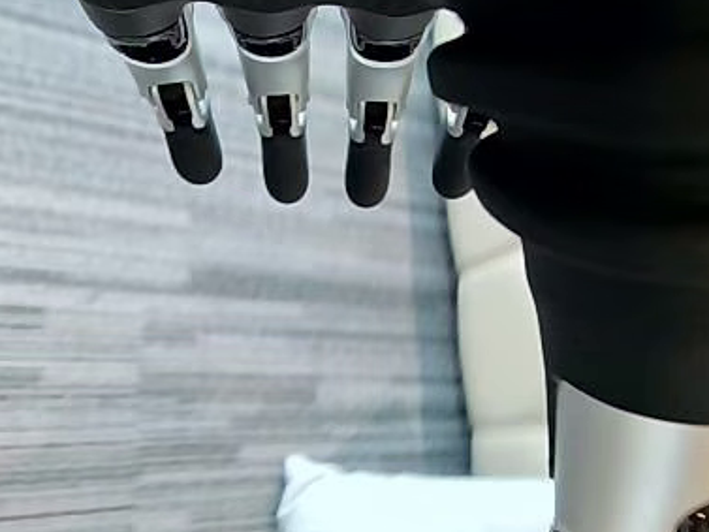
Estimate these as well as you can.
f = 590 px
the point at 363,386 distance from viewpoint (centimeters): 70
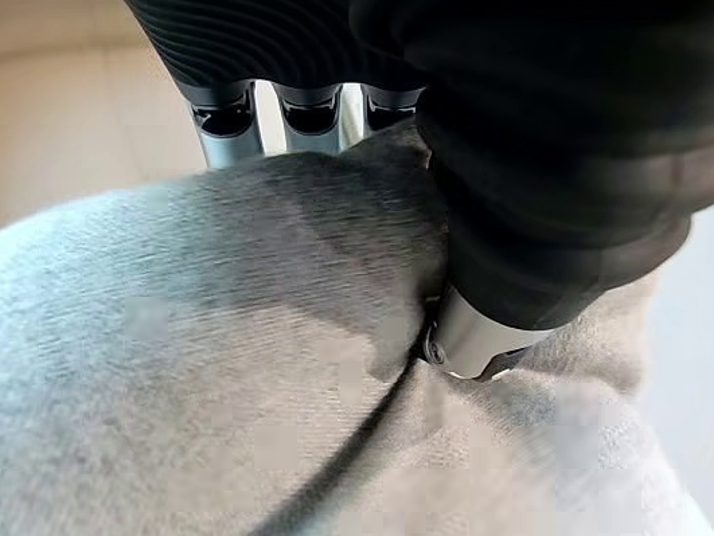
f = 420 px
the point at 351,293 distance from viewpoint (centimeters): 7
